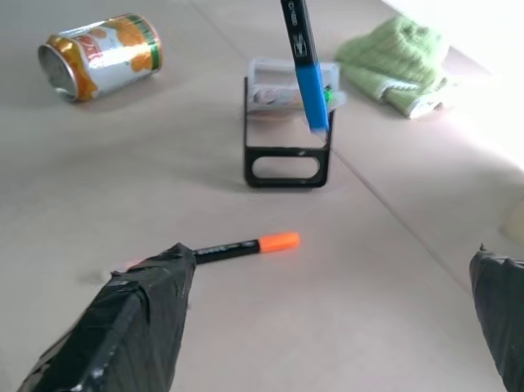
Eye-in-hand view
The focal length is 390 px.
Prompt: Give me the width of the green cloth, please.
Options: 13.3 cm | 42.5 cm | 23.8 cm | 75.9 cm
Response: 13.3 cm

Prompt: Give an estimate of the overall length of the can at x=92, y=59.
Options: 11.0 cm | 23.1 cm
Response: 11.0 cm

Prompt: What's the distance to the pen holder from the camera position?
Options: 31.8 cm | 59.6 cm
Response: 31.8 cm

